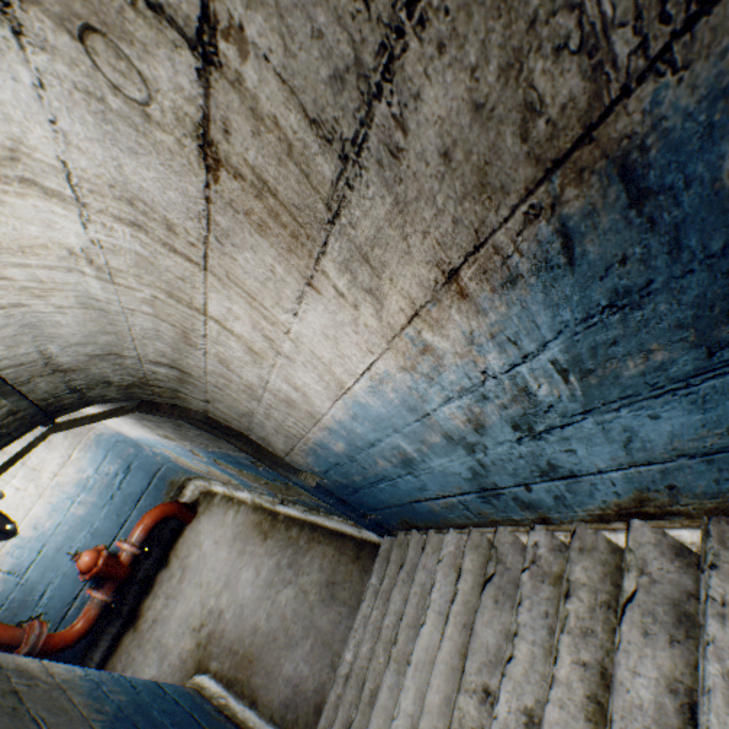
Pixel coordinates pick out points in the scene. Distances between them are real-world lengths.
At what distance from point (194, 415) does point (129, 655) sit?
4.20 m

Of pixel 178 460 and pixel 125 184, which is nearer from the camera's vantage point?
pixel 125 184

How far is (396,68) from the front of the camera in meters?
0.61

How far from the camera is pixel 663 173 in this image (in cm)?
58

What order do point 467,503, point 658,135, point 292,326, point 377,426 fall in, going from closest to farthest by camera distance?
1. point 658,135
2. point 292,326
3. point 377,426
4. point 467,503

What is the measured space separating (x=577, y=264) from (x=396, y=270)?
370 mm

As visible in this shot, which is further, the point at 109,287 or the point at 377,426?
the point at 377,426

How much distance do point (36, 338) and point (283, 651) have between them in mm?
3809

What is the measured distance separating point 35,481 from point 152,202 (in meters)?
5.31

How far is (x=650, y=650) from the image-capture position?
1.48 m

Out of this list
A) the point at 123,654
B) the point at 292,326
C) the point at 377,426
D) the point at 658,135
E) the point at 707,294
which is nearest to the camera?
the point at 658,135

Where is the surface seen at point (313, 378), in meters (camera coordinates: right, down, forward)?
(-0.18, 0.05, 1.74)

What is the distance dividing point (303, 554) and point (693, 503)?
4065 mm

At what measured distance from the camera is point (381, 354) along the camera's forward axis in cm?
136

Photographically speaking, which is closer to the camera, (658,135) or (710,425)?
(658,135)

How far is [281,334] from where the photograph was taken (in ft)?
4.94

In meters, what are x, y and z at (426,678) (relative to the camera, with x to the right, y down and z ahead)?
(0.35, 1.71, 2.68)

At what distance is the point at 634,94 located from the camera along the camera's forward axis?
1.70 feet

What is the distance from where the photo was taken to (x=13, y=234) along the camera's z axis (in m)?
1.12

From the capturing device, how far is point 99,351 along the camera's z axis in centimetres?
188

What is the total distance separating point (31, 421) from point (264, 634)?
334cm

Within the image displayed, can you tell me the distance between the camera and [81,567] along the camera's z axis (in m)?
5.29

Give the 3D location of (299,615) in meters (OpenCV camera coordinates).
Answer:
(-0.58, 2.27, 4.48)
